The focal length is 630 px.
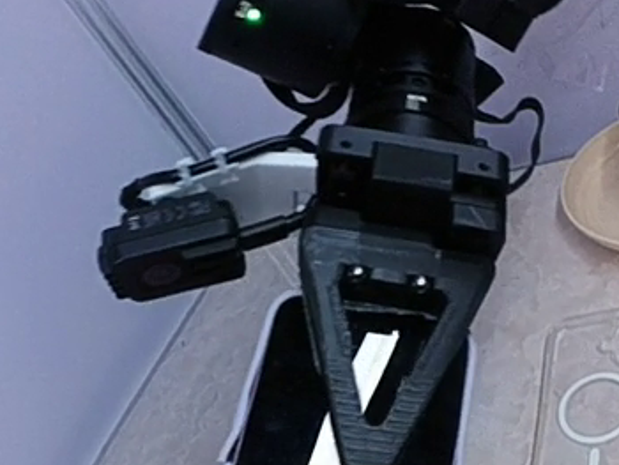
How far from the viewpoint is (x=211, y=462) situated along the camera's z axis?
0.54m

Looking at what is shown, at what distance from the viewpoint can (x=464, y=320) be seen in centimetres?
19.8

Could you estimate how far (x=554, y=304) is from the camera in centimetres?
45.7

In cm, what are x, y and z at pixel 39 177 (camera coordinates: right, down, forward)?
(-31.9, -6.9, 69.4)

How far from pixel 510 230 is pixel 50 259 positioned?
0.50m

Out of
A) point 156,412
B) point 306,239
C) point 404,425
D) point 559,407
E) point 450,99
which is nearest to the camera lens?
point 404,425

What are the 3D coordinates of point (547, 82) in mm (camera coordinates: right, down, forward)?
(257, -167, 635)

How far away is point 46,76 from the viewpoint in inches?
28.63

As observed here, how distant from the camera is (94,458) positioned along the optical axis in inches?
26.33

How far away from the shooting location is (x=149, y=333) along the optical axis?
2.533ft

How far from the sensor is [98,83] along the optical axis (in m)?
0.79

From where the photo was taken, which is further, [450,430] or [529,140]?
[529,140]

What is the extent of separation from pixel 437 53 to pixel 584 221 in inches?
11.55

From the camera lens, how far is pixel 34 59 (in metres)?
0.72

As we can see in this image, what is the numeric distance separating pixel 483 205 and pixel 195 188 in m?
0.10

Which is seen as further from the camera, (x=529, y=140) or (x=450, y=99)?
(x=529, y=140)

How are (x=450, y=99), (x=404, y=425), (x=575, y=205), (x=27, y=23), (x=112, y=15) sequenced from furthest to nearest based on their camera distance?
1. (x=112, y=15)
2. (x=27, y=23)
3. (x=575, y=205)
4. (x=450, y=99)
5. (x=404, y=425)

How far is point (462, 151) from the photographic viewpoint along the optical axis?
19.9 cm

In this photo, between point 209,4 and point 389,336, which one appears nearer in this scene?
point 389,336

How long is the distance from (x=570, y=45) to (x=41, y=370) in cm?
67.0

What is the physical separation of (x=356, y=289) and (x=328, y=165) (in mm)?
43

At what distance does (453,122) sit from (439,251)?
0.224ft

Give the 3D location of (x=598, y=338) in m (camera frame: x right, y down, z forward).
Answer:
(0.205, 0.072, 0.405)
